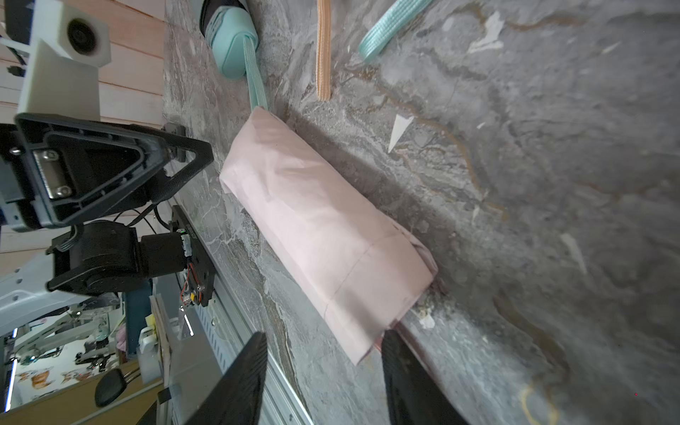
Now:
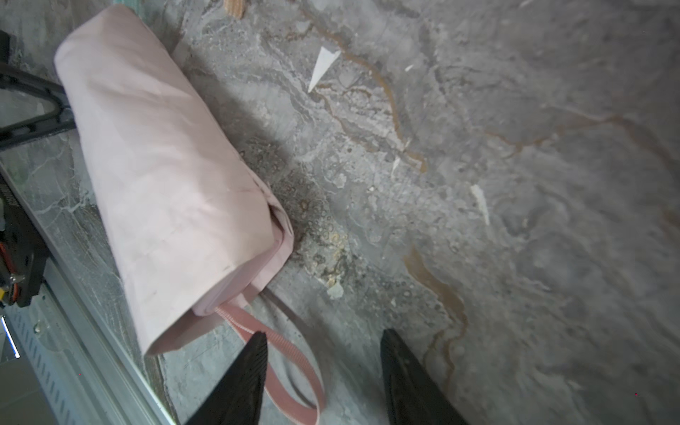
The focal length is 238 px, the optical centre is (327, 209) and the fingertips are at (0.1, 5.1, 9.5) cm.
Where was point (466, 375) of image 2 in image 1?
[573, 422]
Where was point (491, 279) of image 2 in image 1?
[595, 330]
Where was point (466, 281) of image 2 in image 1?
[565, 328]
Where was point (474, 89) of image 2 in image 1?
[555, 140]
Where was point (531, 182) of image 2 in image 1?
[637, 232]
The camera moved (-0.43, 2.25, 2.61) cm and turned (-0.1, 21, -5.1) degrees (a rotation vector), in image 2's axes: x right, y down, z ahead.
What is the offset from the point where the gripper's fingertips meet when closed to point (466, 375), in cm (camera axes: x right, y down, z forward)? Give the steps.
In image 1: (573, 422)
Lens distortion: small
With the camera's turn undone = (573, 422) rotated by (0.1, -21, 5.1) degrees = (424, 387)
Parallax in x = 424 − 466 = -42 px
Pixels from centre = 424 − 327 = 97 px
Depth = (focal length × move right − pixels from centre × move ahead) / parallax = (238 × (-0.43) − 97 × 2.61) / (-42) = (-102.34 − 253.17) / (-42) = -355.51 / (-42) = 8.5 cm
Right of the camera ≈ 4.9 cm
Down from the camera ≈ 5.5 cm
From the fingertips = (right, down, depth) − fingertips = (4.9, 5.5, 8.5) − (0.1, 5.1, 9.5) = (4.8, 0.4, -1.0) cm
Between the fingers? maybe
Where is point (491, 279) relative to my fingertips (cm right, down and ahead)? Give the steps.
In image 1: (595, 330)
Lens distortion: small
With the camera's turn undone = (595, 330) rotated by (0.1, -21, 5.1) degrees = (442, 314)
Parallax in x = 442 − 491 = -49 px
Pixels from centre = 442 − 327 = 115 px
Depth = (focal length × move right − pixels from centre × move ahead) / parallax = (238 × (-0.43) − 115 × 2.61) / (-49) = (-102.34 − 300.15) / (-49) = -402.49 / (-49) = 8.2 cm
Right of the camera = (x − centre x) × depth / focal length = (491 − 327) × 8.2 / 238 = 5.7 cm
Down from the camera = (y − centre y) × depth / focal length = (279 − 209) × 8.2 / 238 = 2.4 cm
From the fingertips = (right, down, depth) − fingertips = (5.7, 2.4, 8.2) − (0.1, 5.1, 9.5) = (5.6, -2.7, -1.3) cm
Between the fingers? no
